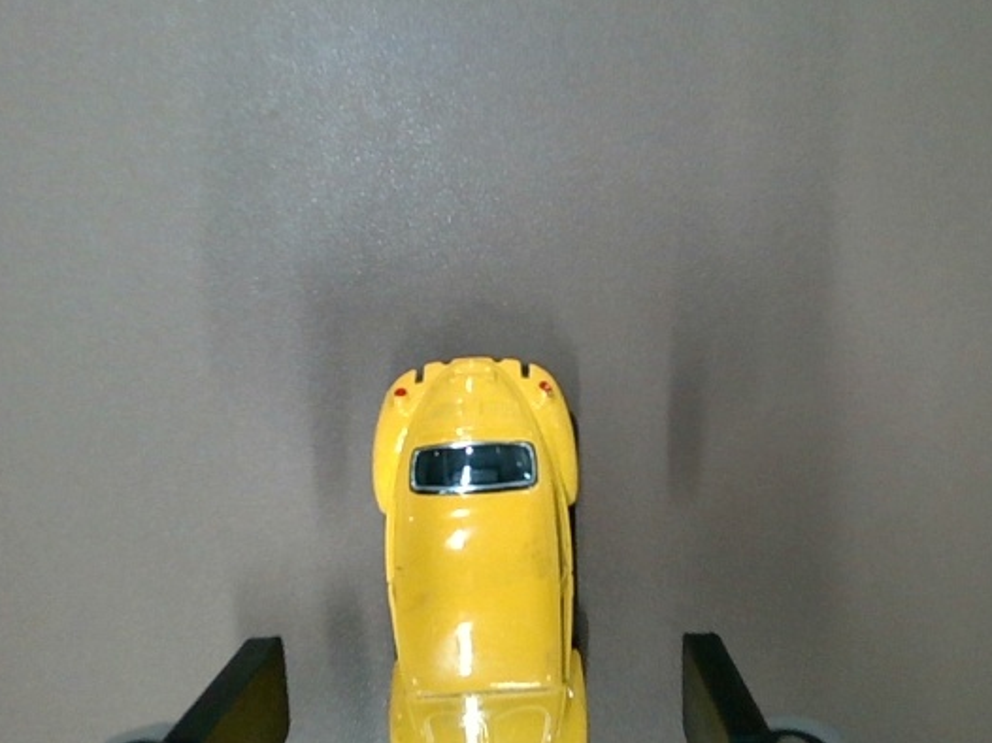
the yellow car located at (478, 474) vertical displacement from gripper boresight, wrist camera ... Up by 4.1 cm
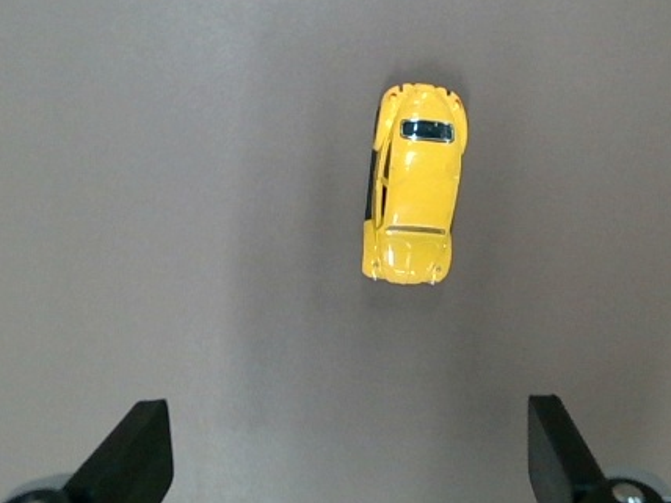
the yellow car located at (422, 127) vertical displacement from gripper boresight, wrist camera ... Up by 7.2 cm
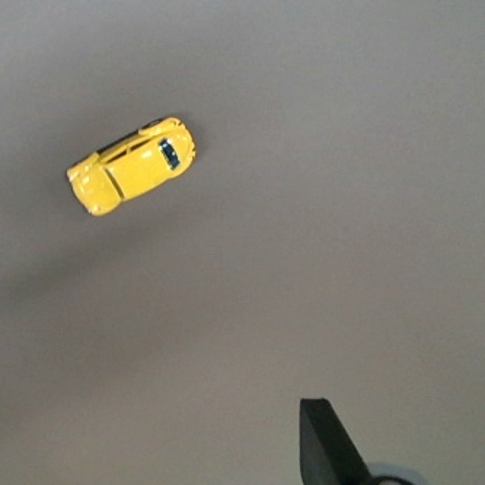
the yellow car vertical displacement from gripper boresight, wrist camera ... Up by 5.2 cm
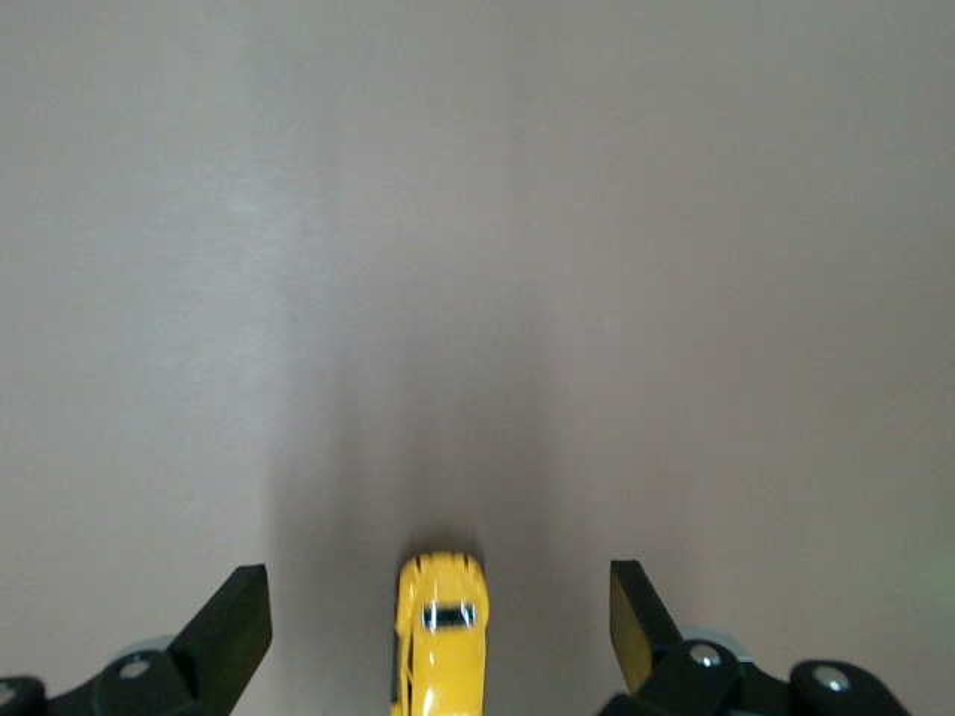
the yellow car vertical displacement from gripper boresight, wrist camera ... Down by 7.1 cm
